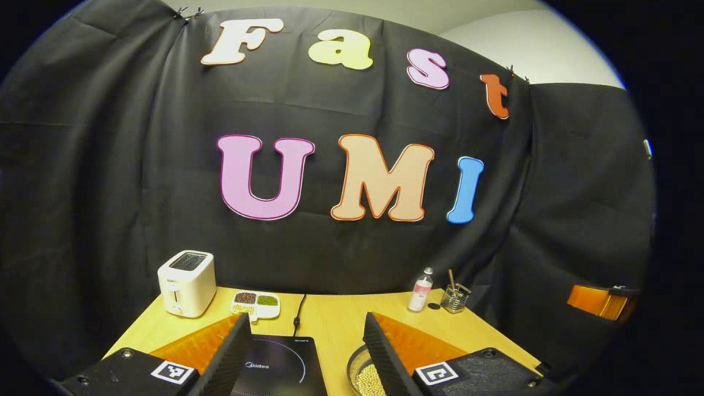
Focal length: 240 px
- camera-to-white toaster @ (186,282) distance (centimetres): 43
- the divided snack dish @ (256,302) vs the spot at pixel (241,350) nearer: spot at pixel (241,350)
- spatial distance the white toaster @ (186,282) to the divided snack dish @ (256,302) (centimetres): 25
- estimated depth of the spot at pixel (449,264) (centimetres): 85
- spatial distance the spot at pixel (449,264) to the spot at pixel (282,256) (centimetres): 64
- the spot at pixel (177,323) vs the spot at pixel (378,165) farther: spot at pixel (378,165)
